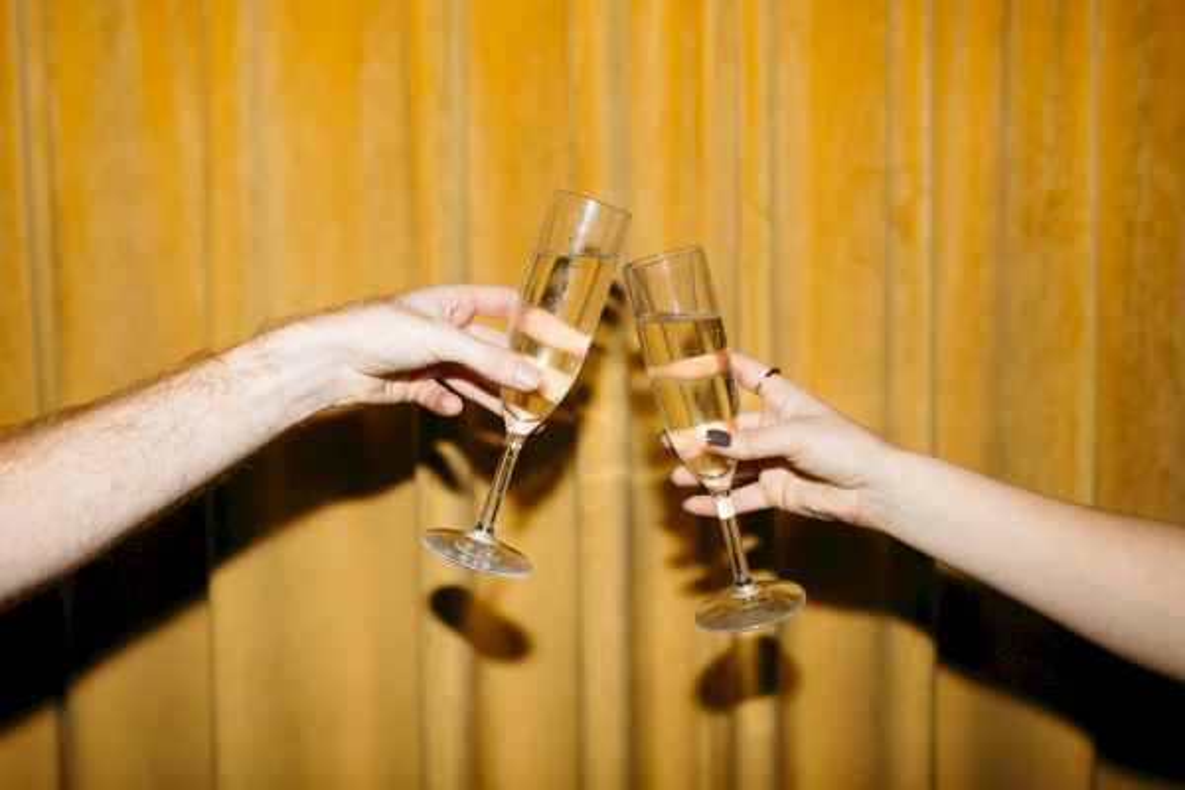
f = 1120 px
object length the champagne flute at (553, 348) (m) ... 0.210
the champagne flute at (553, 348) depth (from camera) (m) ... 0.604
